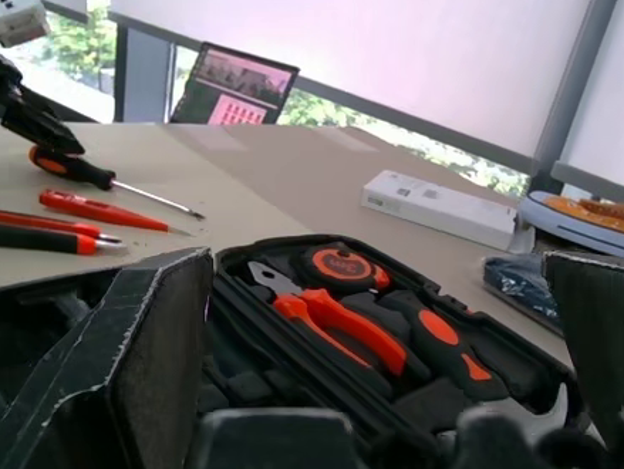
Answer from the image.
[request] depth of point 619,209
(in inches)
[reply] 23.4 inches
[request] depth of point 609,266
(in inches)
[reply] 3.1 inches
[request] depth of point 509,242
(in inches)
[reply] 23.0 inches
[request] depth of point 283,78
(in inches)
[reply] 41.9 inches
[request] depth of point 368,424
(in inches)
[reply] 10.3 inches
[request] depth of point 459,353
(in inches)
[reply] 12.9 inches
